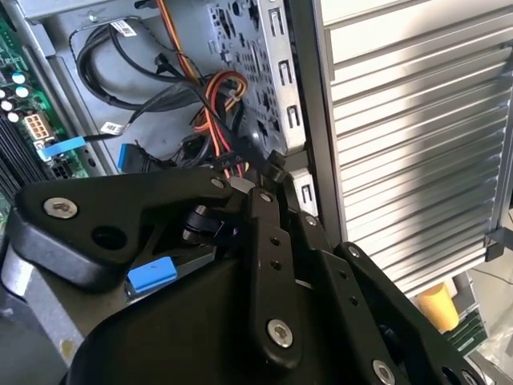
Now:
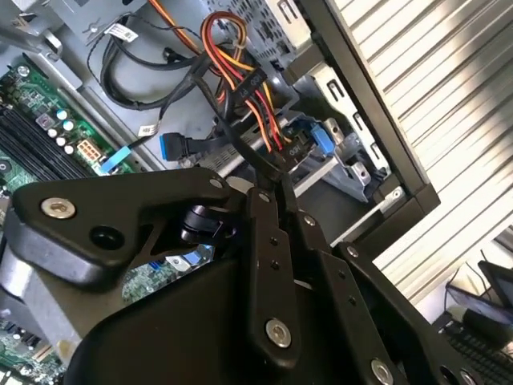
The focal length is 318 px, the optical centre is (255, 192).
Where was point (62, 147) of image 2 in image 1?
[7, 112]
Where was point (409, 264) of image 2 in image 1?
hidden
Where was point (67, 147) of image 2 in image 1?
[12, 115]
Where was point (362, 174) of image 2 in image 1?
hidden
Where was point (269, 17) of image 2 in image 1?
[273, 97]
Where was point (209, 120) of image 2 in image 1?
[178, 138]
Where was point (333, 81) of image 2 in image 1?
[308, 186]
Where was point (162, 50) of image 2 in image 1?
[155, 54]
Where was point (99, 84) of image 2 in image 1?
[75, 61]
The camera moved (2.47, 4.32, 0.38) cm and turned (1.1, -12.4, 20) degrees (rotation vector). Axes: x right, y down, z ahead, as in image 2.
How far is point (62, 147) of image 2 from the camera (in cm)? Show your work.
Same point in image 1: (7, 112)
Lens distortion: small
Corrected for the turn = (7, 112) rotated by (-1.1, 12.4, -20) degrees = (93, 195)
Parallax in y = 195 - 147 = 48 px
Pixels from centre = 195 - 192 = 3 px
Depth = (focal length * move down - pixels from centre * move ahead) / parallax = (318 * 4.32 - 3 * 0.38) / 48 = (1373.76 - 1.14) / 48 = 1372.62 / 48 = 28.6 cm
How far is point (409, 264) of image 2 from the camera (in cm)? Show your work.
Same point in image 1: hidden, so can't triangulate
Estimated depth: about 45.9 cm
